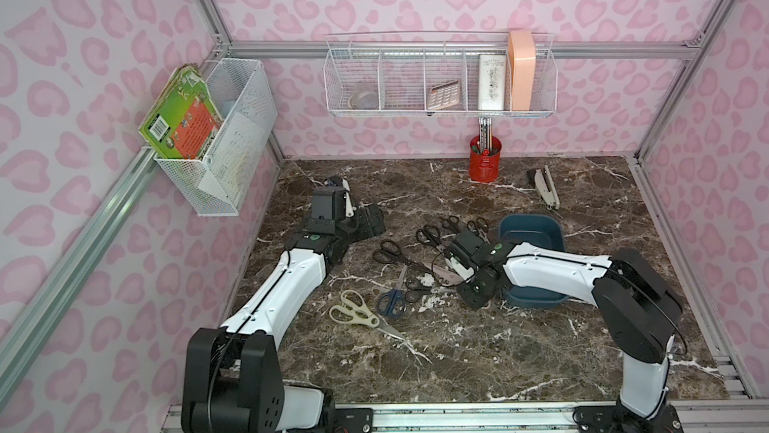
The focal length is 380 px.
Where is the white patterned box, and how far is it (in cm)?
(492, 68), 94.0 cm
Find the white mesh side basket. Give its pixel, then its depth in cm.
(220, 183), 74.2 cm
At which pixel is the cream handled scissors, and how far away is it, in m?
(354, 311), 0.902 m
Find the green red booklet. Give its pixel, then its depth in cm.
(183, 122), 73.3 cm
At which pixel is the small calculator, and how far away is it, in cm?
(448, 95), 95.2 cm
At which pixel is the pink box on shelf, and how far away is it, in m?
(522, 41), 0.843 m
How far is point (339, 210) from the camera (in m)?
0.696
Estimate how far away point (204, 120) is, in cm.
79.3
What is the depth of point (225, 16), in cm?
91.9
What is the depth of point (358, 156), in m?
1.258
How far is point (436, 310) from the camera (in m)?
0.908
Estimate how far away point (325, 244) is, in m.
0.621
